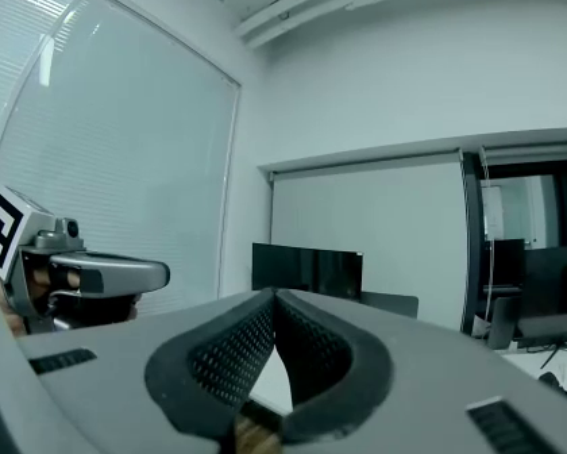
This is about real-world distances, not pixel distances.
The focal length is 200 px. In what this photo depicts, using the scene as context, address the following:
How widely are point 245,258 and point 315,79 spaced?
150.9 centimetres

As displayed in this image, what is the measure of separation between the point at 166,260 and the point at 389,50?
2012 mm

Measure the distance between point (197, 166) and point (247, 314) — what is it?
1.277m

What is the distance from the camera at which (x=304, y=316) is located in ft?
0.298

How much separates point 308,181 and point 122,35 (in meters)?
1.545

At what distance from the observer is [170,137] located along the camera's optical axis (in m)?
1.004

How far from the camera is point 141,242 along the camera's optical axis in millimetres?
943

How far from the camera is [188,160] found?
44.17 inches

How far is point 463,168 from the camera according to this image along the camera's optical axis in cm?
96.4

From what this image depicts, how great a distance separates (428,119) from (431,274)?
0.897 meters

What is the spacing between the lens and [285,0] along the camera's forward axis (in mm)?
941

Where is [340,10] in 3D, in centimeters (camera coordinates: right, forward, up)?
(56.8, 120.0, 193.5)

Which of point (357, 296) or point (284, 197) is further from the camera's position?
point (284, 197)

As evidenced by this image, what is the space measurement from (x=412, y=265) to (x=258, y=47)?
220.3 centimetres

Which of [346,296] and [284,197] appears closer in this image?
[346,296]

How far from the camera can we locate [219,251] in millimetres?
1380

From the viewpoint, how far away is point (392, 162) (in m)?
1.192

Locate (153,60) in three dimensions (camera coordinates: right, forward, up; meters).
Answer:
(-0.760, 0.800, 0.932)

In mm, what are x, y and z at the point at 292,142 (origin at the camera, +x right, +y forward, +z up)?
(70, 1419, 619)

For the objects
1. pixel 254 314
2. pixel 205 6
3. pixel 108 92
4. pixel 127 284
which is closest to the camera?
pixel 254 314

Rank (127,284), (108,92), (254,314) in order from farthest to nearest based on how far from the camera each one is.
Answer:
(108,92), (127,284), (254,314)

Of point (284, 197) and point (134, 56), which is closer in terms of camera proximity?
point (134, 56)

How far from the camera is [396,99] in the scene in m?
1.030
